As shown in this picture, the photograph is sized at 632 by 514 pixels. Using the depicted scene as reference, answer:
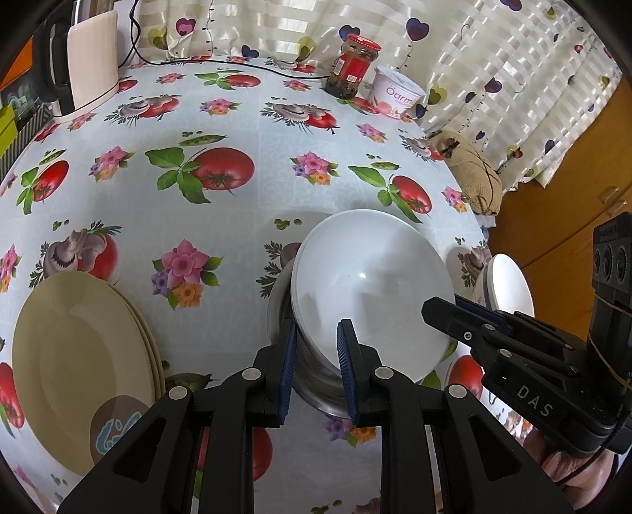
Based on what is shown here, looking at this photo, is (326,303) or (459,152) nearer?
(326,303)

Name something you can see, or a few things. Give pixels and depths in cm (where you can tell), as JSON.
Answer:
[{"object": "shiny steel bowl", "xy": [311, 379]}, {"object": "bench", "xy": [245, 222], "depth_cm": 20.7}]

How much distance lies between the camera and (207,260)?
0.594 feet

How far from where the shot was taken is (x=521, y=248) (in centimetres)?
71.1

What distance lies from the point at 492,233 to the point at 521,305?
836 mm

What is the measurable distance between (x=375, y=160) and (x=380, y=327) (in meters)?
0.248

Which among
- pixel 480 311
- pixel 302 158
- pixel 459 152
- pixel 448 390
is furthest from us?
pixel 459 152

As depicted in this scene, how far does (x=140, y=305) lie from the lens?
0.148 metres

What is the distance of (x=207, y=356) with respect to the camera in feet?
0.497

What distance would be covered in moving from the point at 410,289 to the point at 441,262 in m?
0.031

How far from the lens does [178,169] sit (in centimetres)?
20.8

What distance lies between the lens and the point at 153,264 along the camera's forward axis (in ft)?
0.538

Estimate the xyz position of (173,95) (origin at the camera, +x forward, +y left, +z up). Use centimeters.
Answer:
(26.1, 21.9, 26.5)

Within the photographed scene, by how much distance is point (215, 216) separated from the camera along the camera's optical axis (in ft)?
0.654

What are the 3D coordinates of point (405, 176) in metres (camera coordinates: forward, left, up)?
(0.323, -0.135, 0.131)

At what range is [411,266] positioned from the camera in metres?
0.170

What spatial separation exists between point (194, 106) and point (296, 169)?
189mm

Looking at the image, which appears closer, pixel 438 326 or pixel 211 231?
pixel 438 326
